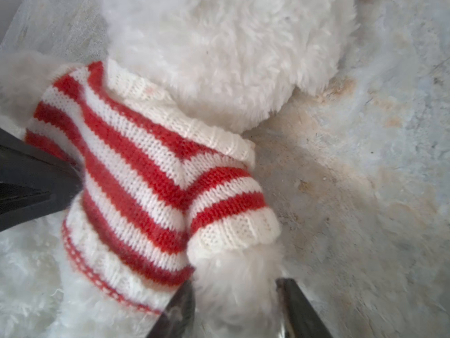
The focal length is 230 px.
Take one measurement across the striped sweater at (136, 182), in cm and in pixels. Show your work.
Real size ~ 8.8 cm
Opposite edges: (70, 207), (249, 141)
Size in the image = sqrt((249 - 70)**2 + (207 - 141)**2) = 191 px
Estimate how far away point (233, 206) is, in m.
0.090
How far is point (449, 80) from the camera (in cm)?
12.1
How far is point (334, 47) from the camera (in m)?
0.124
